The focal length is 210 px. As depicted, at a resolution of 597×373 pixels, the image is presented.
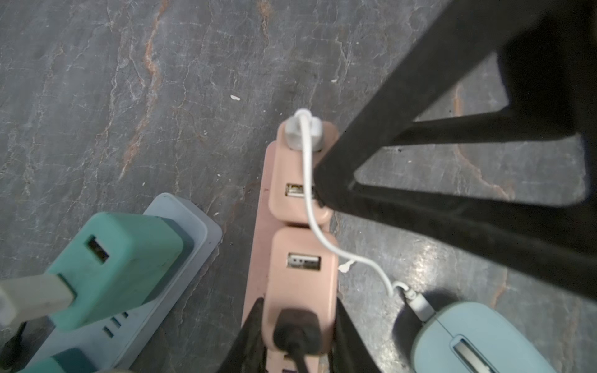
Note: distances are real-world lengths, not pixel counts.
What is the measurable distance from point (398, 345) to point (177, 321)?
0.150 meters

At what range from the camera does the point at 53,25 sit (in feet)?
0.678

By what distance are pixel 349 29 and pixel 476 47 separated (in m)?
0.181

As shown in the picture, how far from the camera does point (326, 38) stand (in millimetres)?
178

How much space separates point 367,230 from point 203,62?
19.0 cm

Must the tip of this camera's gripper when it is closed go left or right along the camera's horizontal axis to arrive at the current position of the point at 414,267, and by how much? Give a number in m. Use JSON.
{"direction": "right", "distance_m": 0.079}

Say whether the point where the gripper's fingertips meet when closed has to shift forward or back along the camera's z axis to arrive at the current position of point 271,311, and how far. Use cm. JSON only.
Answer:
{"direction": "back", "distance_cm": 2.4}

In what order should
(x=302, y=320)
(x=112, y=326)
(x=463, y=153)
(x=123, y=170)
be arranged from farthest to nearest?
(x=123, y=170) → (x=463, y=153) → (x=112, y=326) → (x=302, y=320)

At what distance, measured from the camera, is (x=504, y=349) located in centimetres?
10.8

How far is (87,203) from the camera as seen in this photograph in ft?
0.556

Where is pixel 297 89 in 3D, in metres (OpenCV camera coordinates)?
(0.000, -0.075, 0.172)

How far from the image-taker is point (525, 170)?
146mm

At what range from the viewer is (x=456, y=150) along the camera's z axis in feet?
0.500

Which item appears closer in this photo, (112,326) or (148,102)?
(112,326)

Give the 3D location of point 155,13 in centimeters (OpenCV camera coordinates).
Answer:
(-13.3, -15.5, 19.9)

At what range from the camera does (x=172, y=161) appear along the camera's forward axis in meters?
0.170

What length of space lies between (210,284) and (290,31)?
0.664ft

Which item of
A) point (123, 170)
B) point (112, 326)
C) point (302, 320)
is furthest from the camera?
point (123, 170)

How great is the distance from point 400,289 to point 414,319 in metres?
0.019

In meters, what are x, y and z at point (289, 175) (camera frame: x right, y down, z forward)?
(-0.003, -0.004, 0.080)

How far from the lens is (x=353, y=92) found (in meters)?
0.167

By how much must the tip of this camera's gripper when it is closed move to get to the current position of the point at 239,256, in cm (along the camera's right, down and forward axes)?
(-4.1, -0.4, 5.6)

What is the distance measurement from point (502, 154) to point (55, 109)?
37.0cm

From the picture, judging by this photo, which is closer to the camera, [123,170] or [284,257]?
[284,257]

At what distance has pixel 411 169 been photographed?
15.3 cm

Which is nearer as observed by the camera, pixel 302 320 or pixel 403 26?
pixel 302 320

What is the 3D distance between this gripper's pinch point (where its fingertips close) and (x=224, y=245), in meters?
0.080
